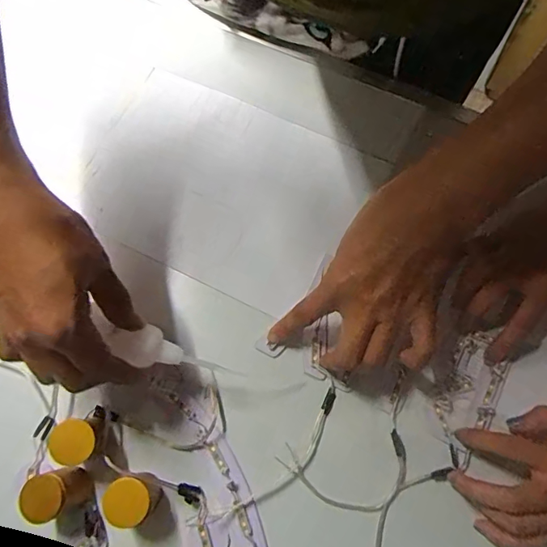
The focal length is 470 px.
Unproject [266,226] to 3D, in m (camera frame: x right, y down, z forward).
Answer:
(-0.007, -0.046, 0.458)

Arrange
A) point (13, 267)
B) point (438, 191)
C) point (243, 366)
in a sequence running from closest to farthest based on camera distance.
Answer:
point (13, 267), point (438, 191), point (243, 366)

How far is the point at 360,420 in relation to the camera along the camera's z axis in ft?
1.32

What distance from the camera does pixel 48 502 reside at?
34.2 centimetres

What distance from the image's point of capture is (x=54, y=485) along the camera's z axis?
34.8cm

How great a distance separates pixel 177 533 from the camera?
0.37 meters

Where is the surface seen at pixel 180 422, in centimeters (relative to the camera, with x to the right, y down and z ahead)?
(-7.9, 12.5, 39.7)

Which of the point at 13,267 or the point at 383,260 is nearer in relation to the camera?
the point at 13,267

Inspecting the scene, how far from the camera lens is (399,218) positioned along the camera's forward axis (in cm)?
33.1

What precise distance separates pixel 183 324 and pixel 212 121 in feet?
0.70

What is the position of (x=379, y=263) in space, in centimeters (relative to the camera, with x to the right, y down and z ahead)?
(7.5, -0.7, 33.6)

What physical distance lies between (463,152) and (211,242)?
0.24m

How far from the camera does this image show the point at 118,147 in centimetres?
48.3

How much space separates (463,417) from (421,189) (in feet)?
0.68

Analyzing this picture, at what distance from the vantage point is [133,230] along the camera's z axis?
45.0 centimetres

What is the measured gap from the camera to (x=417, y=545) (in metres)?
0.42

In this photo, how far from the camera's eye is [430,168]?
0.32 metres

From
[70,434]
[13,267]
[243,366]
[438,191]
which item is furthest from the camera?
[243,366]

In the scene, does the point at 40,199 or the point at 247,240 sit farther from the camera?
the point at 247,240

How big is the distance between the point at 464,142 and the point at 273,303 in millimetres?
212

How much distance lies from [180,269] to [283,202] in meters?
0.12

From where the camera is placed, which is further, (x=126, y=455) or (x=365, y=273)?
(x=126, y=455)

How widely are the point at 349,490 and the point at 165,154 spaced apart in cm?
35.9
